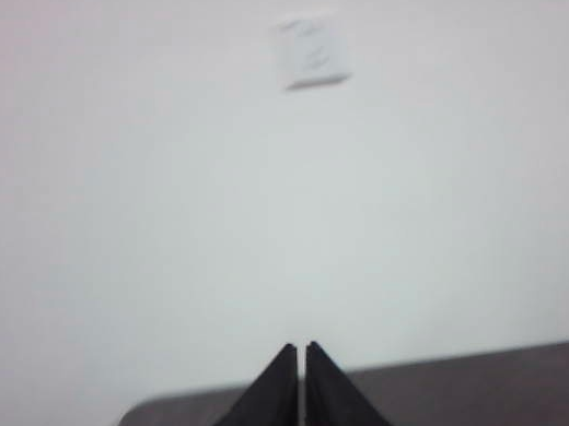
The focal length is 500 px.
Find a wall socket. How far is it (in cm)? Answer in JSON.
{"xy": [314, 49], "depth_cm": 72.1}
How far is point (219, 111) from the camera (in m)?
0.716
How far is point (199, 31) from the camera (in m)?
0.695
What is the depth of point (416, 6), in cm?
71.5
